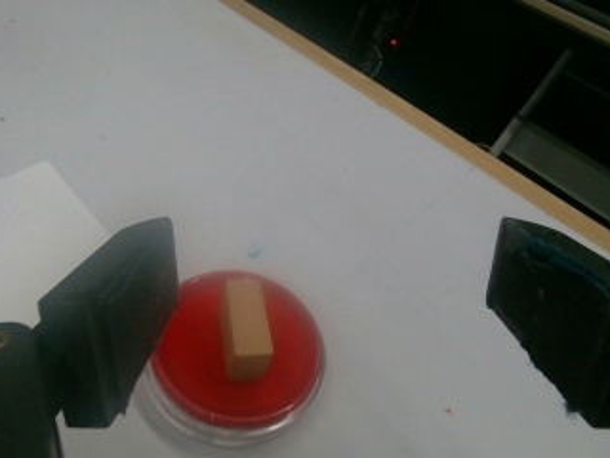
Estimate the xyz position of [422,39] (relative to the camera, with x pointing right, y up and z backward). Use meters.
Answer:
(0.479, 0.776, -1.691)

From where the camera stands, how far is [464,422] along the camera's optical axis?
0.671ft

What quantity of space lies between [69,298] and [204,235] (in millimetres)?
178

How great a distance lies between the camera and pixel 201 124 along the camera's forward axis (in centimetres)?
31.8

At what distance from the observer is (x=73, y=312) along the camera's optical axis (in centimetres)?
6.2

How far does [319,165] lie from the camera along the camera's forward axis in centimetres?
32.8

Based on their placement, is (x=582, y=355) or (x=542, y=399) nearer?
(x=582, y=355)

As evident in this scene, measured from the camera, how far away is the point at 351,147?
0.364 m

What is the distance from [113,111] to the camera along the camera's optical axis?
0.968ft

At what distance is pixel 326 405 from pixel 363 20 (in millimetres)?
1881

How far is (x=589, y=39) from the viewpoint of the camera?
1070 millimetres

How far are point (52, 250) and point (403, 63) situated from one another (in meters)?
1.817

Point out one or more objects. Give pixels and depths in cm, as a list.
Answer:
- small tan wooden block stamp (244, 327): 16.0 cm

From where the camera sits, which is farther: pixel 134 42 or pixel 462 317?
pixel 134 42

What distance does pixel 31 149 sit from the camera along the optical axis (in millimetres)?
244

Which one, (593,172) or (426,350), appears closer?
(426,350)

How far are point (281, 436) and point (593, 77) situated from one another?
5.457 ft

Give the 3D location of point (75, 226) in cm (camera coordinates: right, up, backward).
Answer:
(-12.0, 0.2, -21.4)
